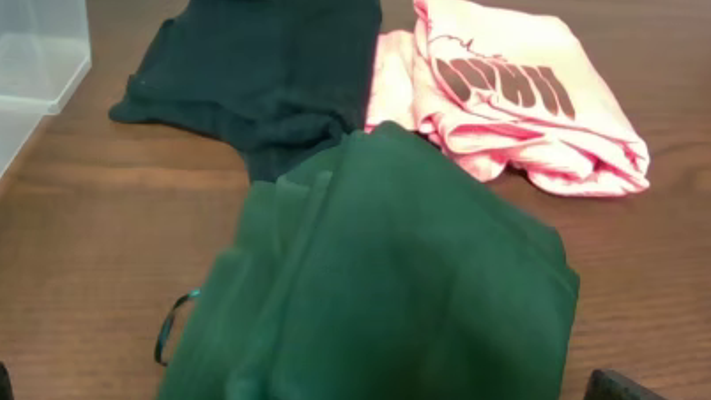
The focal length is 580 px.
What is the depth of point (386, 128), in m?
0.23
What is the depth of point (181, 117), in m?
0.35
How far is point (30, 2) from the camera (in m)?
0.30
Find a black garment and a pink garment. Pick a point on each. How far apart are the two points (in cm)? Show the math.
Black garment: at (252, 75), depth ~ 36.4 cm
Pink garment: at (487, 82), depth ~ 32.3 cm
Offset across the image ~ 13.6 cm
Depth offset = 36.4 - 32.3 = 4.1 cm
Straight-line distance = sqrt(offset across the image**2 + depth offset**2) = sqrt(13.6**2 + 4.1**2) = 14.2 cm
